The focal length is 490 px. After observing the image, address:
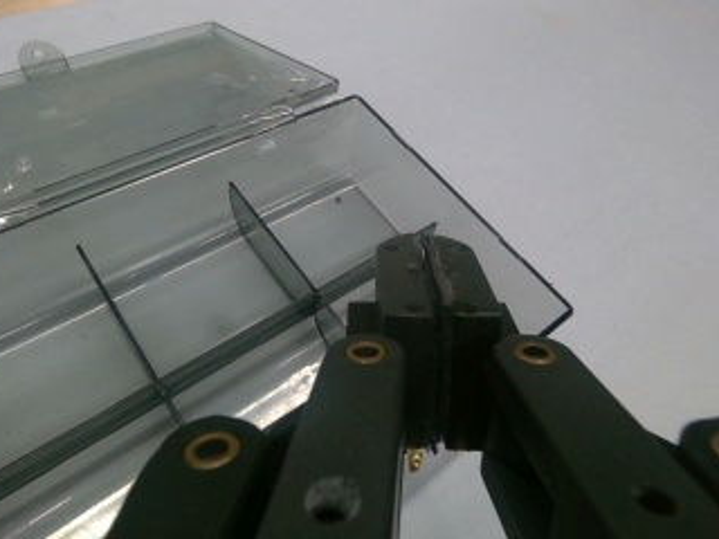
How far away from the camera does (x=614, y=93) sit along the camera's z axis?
0.314 metres

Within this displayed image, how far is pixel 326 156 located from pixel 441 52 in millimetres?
141

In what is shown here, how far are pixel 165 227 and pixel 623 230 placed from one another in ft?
0.723

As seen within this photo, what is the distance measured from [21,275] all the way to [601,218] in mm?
256

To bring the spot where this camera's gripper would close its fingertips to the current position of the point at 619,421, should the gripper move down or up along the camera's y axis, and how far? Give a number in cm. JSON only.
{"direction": "down", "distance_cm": 1.7}

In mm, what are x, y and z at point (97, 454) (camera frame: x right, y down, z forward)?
(-84, 59, 157)

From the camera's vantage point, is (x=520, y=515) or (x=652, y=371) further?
(x=652, y=371)

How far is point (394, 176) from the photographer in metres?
0.208

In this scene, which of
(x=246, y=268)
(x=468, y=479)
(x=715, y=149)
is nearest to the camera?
(x=468, y=479)

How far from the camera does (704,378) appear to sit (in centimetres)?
20.8

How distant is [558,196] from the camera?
255 millimetres

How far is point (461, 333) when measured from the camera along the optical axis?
8.0 cm

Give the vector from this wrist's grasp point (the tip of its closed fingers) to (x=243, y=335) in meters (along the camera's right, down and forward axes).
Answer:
(-0.051, 0.020, 0.053)

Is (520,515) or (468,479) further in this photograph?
(468,479)

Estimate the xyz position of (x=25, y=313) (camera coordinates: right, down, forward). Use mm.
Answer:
(-120, 16, 177)

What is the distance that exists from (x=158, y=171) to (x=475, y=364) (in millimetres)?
138

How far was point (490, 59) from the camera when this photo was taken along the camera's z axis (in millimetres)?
313

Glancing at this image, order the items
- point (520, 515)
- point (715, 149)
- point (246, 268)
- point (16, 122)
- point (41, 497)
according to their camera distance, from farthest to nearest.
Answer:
point (715, 149)
point (16, 122)
point (246, 268)
point (41, 497)
point (520, 515)

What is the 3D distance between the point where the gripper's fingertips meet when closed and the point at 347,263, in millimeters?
102

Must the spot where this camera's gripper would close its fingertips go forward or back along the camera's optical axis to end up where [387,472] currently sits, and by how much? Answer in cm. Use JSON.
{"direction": "back", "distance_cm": 5.9}

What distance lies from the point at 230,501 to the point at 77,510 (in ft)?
0.431

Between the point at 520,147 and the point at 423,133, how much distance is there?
5.6 cm

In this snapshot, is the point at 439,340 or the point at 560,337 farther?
the point at 560,337

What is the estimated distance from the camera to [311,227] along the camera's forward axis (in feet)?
0.720

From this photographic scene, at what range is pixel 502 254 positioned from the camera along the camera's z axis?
17.7 centimetres

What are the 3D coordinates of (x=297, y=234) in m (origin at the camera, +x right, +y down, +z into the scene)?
(-0.027, -0.015, 0.217)

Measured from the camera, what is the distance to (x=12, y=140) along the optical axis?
21.5cm
